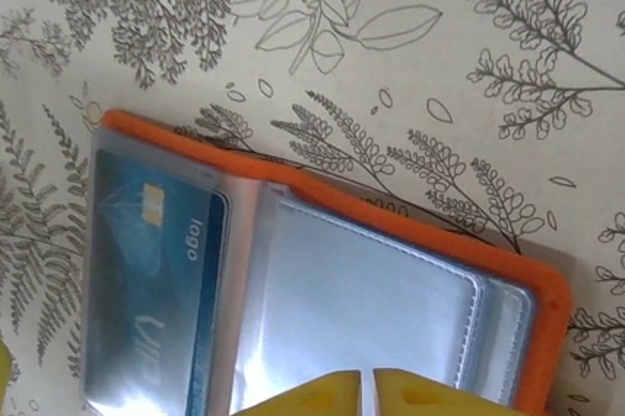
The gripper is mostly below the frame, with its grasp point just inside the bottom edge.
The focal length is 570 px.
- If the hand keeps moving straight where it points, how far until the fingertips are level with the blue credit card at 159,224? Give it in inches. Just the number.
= 2.7
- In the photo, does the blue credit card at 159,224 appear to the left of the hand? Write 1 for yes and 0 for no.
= 1
